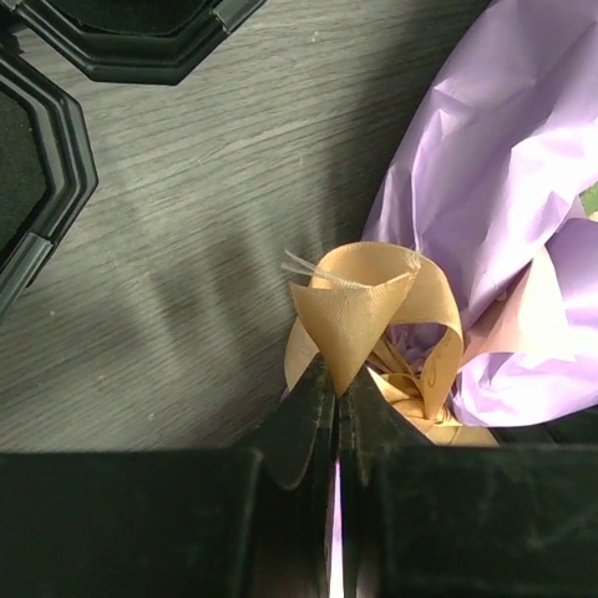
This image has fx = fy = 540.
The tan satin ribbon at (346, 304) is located 0.049 m from the end effector's fingertips.
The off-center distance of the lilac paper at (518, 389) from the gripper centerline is 0.072 m to the right.
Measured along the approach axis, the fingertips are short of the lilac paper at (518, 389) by 0.028 m.
